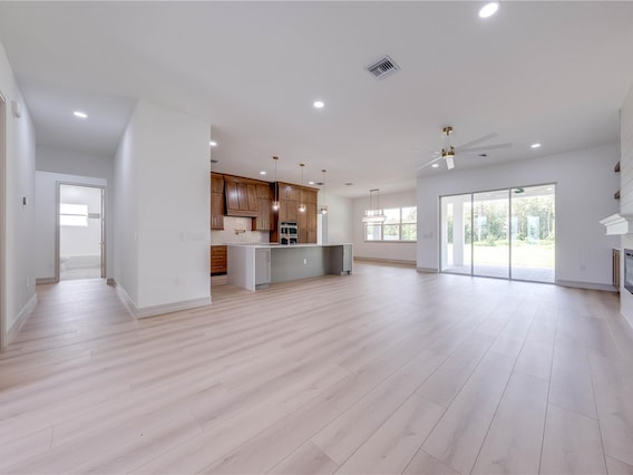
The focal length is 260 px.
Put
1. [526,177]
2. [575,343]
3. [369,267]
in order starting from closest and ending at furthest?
[575,343]
[526,177]
[369,267]

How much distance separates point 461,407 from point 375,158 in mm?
5437

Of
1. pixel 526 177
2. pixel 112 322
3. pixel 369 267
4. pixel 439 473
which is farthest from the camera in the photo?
pixel 369 267

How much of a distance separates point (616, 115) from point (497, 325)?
3.76 m

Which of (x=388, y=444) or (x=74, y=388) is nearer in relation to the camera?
(x=388, y=444)

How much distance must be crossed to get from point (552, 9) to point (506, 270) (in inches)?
244

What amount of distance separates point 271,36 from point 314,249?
17.2 ft

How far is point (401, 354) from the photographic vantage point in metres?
2.37

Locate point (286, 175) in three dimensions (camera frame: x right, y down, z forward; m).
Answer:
(-0.86, -1.89, 8.10)

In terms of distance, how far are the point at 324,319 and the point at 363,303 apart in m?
0.97

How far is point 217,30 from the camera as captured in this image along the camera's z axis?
2.36m

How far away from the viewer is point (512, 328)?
9.74 ft

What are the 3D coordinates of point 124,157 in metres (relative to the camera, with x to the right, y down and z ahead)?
(-3.21, -1.34, 4.63)

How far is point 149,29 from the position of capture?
7.78 feet

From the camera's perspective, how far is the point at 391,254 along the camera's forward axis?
11044 millimetres

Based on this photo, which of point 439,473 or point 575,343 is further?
point 575,343

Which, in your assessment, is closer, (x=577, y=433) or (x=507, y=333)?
(x=577, y=433)

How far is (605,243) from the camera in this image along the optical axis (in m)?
4.94

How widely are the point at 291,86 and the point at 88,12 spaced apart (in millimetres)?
1812

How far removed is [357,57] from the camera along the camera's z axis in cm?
262

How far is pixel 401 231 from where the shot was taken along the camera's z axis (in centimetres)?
1077

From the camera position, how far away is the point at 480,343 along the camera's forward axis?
8.38ft

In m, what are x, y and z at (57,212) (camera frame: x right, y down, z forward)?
(-5.87, -0.58, 6.36)
